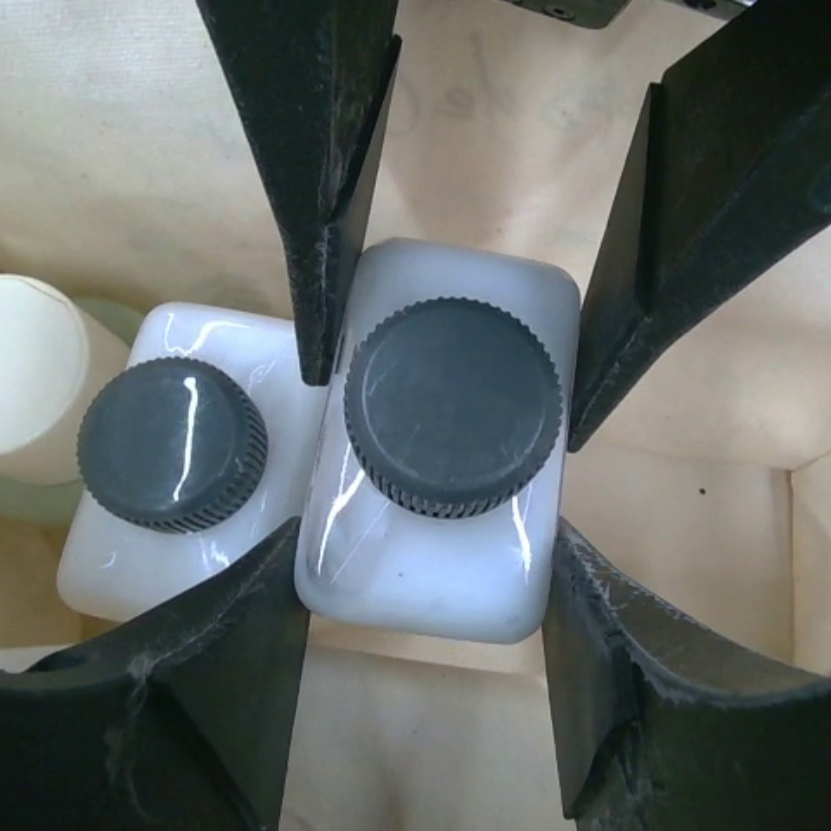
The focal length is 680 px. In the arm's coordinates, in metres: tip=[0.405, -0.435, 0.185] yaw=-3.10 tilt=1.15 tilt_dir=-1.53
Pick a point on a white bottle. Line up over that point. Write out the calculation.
White bottle: at (411, 457)
Going straight down, the gripper lands at: (430, 534)
Error right in the image ~ -0.001 m
Error up in the image ~ 0.004 m
Image right, in the arm's axes = (cos(yaw), sin(yaw)) = (cos(-3.10), sin(-3.10)) = (-0.999, -0.042)
Image up, in the arm's axes = (-sin(yaw), cos(yaw)) = (0.042, -0.999)
Move = error right * image right + error up * image up = -0.001 * (-0.999, -0.042) + 0.004 * (0.042, -0.999) = (0.001, -0.004) m
Target = tip + move = (0.405, -0.435) + (0.001, -0.004) = (0.406, -0.439) m
Distance to move = sqrt(0.001**2 + (-0.004)**2) = 0.004 m
Already lined up (within 0.02 m)? 0.004 < 0.02, so yes
